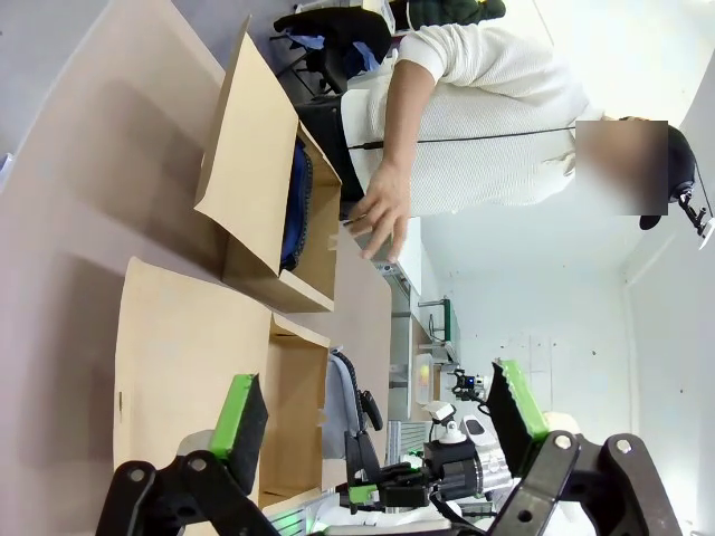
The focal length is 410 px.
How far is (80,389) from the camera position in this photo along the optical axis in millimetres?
318

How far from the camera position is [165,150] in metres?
0.491

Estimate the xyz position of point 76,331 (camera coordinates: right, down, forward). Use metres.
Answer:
(-0.261, 0.052, 0.326)

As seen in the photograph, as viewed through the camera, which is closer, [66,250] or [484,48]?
[66,250]

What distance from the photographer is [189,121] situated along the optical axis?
54.6cm

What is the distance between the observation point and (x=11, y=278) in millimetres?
258

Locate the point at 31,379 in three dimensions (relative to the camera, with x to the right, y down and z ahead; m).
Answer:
(-0.272, 0.088, 0.265)

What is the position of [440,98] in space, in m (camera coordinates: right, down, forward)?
(0.194, -0.375, 0.784)

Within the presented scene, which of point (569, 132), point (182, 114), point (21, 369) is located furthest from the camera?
point (569, 132)

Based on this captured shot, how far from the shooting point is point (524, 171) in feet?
2.675

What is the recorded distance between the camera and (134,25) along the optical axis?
1.353 feet

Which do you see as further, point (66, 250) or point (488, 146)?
point (488, 146)

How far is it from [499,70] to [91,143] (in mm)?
719

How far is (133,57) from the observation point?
418 mm

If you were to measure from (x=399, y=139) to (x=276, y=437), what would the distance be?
549mm

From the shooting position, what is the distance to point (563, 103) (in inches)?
28.08

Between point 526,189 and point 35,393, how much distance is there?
94.1 centimetres

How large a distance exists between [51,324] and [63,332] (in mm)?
15

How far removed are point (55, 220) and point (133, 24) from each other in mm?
297

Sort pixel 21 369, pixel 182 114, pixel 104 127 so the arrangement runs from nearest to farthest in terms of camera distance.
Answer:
pixel 21 369
pixel 104 127
pixel 182 114

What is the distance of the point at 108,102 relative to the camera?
0.383 metres

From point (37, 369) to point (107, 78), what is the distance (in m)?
0.330

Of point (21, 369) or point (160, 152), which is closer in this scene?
point (21, 369)
